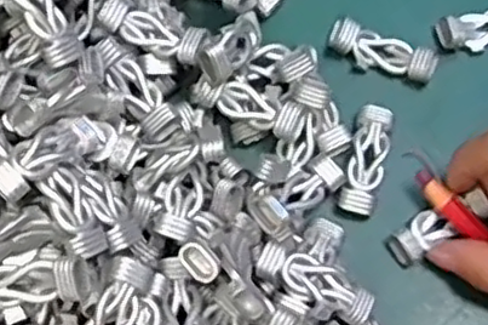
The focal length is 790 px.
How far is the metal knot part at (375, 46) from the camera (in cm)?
33.4
